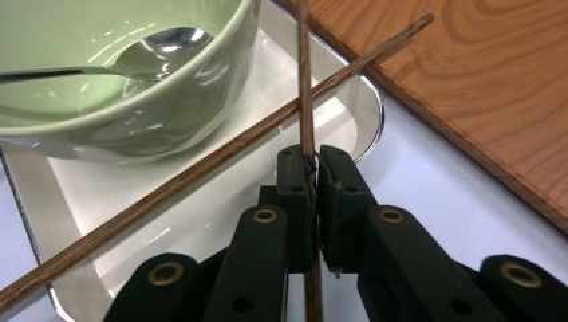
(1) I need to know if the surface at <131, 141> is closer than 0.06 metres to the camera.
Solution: no
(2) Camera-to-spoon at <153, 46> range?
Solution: 0.139 metres
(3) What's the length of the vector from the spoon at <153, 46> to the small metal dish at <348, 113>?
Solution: 0.100 metres
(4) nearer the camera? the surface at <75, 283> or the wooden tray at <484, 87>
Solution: the surface at <75, 283>
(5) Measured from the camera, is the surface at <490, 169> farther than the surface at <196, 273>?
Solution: yes
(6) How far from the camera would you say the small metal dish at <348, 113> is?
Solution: 0.143 metres
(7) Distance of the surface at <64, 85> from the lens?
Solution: 0.138 metres
